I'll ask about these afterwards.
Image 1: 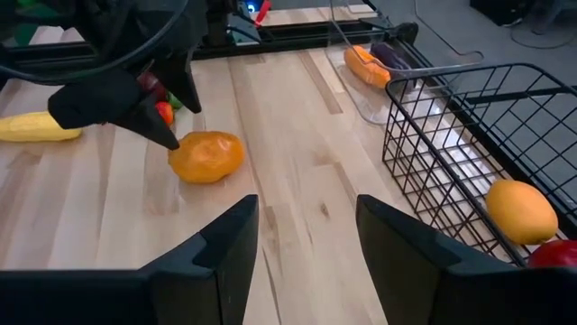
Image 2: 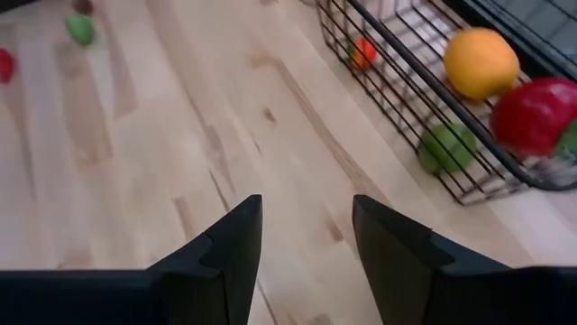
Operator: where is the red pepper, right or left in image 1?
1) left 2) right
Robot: 2
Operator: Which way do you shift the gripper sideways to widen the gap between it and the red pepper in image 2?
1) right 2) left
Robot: 2
